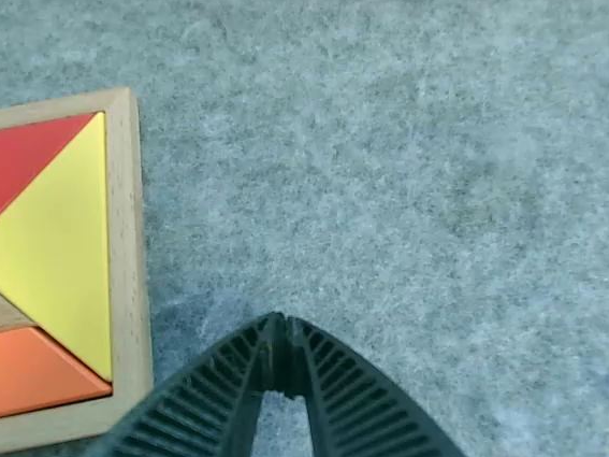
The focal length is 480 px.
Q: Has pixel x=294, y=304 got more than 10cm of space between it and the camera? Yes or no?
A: yes
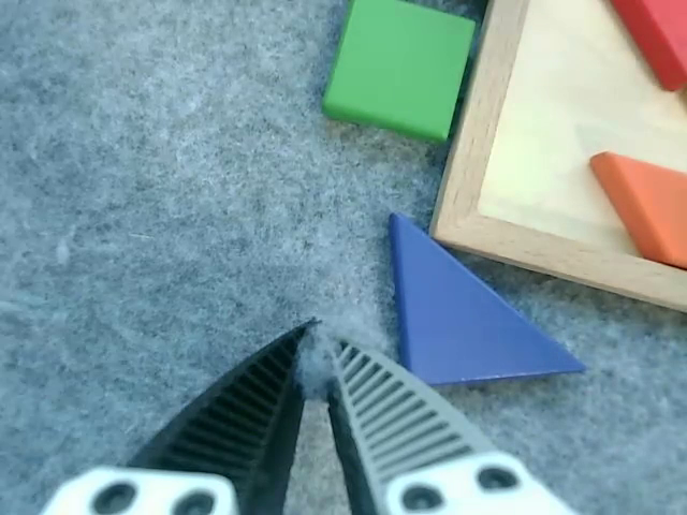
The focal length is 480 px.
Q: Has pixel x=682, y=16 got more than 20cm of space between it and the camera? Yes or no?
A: no
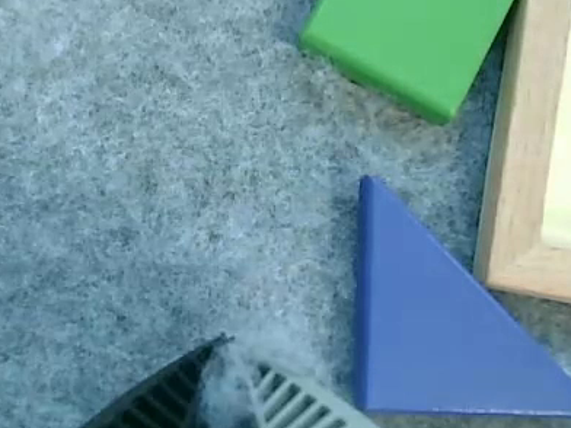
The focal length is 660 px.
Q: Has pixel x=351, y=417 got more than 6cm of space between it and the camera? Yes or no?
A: yes
